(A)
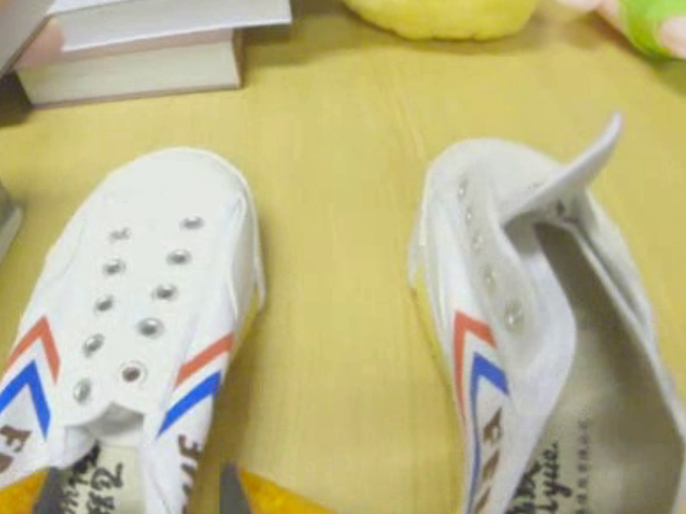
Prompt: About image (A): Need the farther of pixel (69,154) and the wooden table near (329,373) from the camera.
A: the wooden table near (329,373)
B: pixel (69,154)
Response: B: pixel (69,154)

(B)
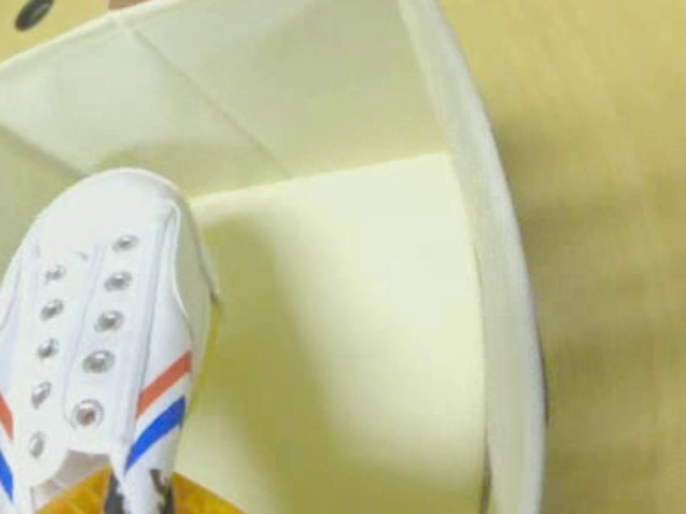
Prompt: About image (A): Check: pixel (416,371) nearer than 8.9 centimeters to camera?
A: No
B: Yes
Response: A: No

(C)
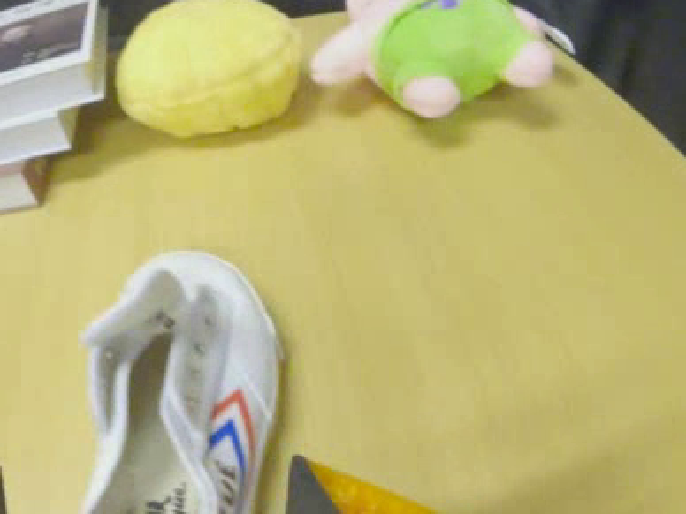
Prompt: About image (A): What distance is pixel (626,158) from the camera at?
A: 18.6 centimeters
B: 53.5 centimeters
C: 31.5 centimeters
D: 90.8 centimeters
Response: C: 31.5 centimeters

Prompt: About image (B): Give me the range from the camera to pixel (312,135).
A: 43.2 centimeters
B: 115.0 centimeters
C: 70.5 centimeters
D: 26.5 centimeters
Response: D: 26.5 centimeters

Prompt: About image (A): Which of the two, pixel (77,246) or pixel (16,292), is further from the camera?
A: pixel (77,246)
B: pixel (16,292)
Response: B: pixel (16,292)

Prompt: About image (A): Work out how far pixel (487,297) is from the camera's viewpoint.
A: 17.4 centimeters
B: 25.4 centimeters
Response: A: 17.4 centimeters

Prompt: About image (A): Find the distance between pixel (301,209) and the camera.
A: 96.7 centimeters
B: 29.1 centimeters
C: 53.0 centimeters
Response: B: 29.1 centimeters

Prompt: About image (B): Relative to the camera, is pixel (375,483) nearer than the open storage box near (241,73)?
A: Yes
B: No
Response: B: No

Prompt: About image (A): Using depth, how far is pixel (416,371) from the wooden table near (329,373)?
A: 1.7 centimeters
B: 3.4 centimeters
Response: B: 3.4 centimeters

